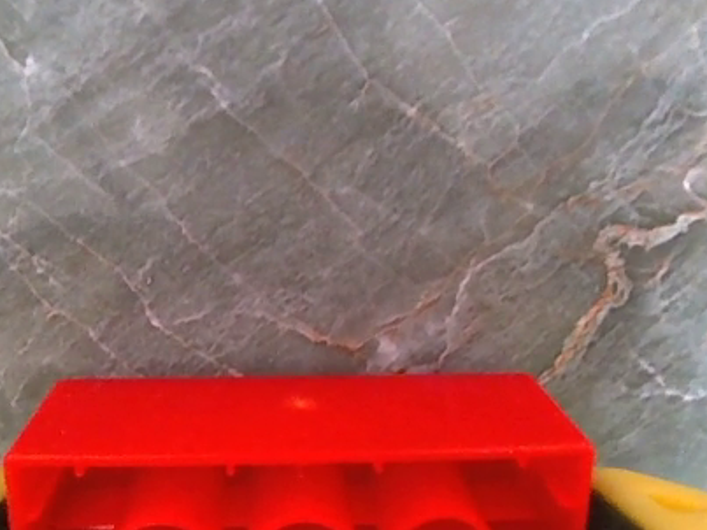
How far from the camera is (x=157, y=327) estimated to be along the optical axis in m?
0.092

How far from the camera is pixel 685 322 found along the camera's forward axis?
10.2 cm

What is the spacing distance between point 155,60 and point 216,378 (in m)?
0.042

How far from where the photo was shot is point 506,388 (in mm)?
92

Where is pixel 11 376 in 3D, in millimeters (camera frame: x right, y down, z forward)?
(-47, 15, 91)

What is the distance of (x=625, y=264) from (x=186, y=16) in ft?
0.220

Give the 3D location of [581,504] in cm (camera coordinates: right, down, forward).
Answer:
(2.6, 2.7, 8.1)

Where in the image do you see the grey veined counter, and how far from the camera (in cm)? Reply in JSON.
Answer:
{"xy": [276, 85], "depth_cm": 8.6}

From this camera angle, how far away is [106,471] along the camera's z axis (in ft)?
0.275

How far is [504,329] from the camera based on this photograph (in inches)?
3.87

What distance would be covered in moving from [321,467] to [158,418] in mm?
20

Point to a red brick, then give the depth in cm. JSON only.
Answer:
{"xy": [300, 479], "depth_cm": 8.1}

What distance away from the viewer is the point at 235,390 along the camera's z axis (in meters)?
0.088

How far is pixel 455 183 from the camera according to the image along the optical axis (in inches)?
3.62

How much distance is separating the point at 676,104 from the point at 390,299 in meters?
0.045

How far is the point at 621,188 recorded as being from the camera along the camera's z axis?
0.311 feet
